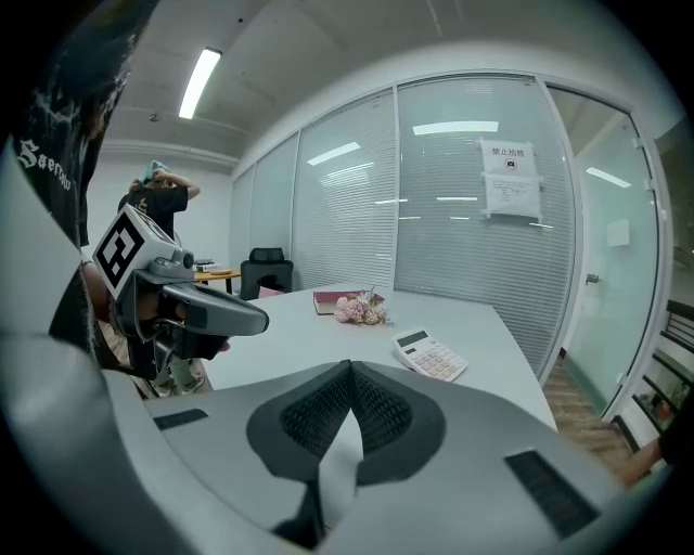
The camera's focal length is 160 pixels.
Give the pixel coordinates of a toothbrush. Not in view.
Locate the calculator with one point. x=431, y=356
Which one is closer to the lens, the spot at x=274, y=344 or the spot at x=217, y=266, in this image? The spot at x=274, y=344.
